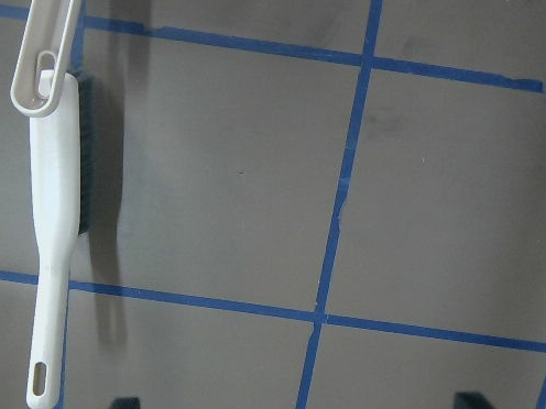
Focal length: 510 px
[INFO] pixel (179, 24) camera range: 43 centimeters.
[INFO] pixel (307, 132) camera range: 46 centimeters.
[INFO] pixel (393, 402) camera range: 51 centimeters.
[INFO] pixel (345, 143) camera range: 46 centimeters.
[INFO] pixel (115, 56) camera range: 44 centimeters.
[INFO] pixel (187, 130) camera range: 45 centimeters.
